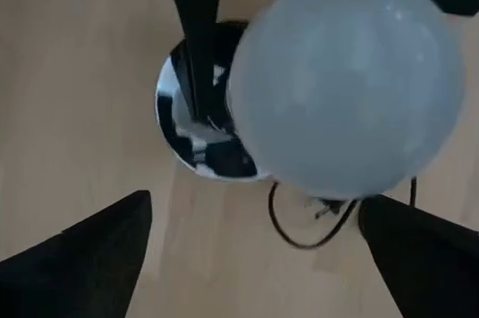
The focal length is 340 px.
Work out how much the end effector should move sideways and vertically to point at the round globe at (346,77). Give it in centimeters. 1.6 to the right, then 4.3 up
